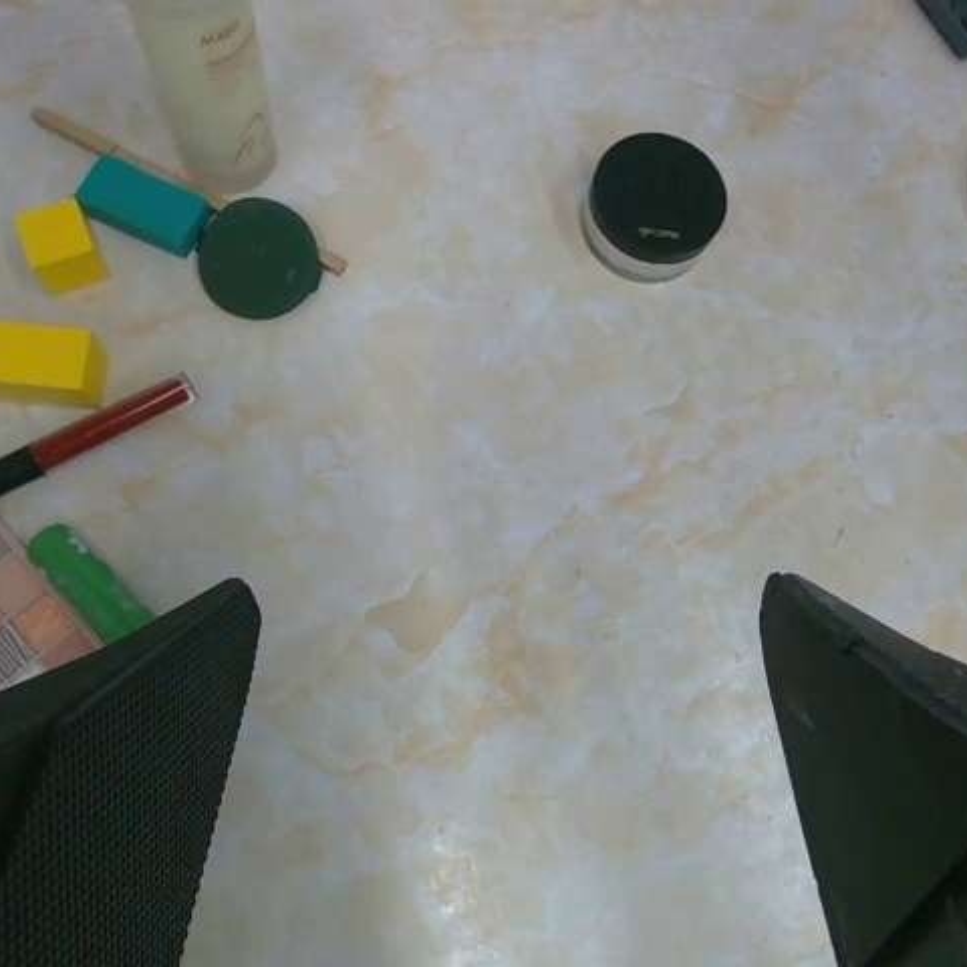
Question: Considering only the image, should the teal block at (127, 200) be slid left or right to align with the gripper?
Options: right | left
Answer: right

Question: Which direction should the gripper move sideways to give the wooden stick at (51, 121) a wide berth?
Options: right | left
Answer: right

Question: Camera directions only: what left/right, up/down and forward/back move takes the teal block at (127, 200) to the yellow cube at (15, 361)?
Options: right by 2.8 centimetres, up by 7.3 centimetres, back by 3.5 centimetres | left by 2.8 centimetres, up by 7.3 centimetres, back by 3.5 centimetres | right by 2.8 centimetres, down by 7.3 centimetres, back by 3.5 centimetres | left by 2.8 centimetres, down by 7.3 centimetres, back by 3.5 centimetres
Answer: left by 2.8 centimetres, down by 7.3 centimetres, back by 3.5 centimetres

Question: Moving the yellow cube at (15, 361) toward the wooden stick at (51, 121): up or down, as seen in the picture?
Options: down | up
Answer: up

Question: Would a 12 centimetres advance of the gripper push its fingertips past the spot where they're even with the wooden stick at (51, 121)?
Options: No | Yes
Answer: No

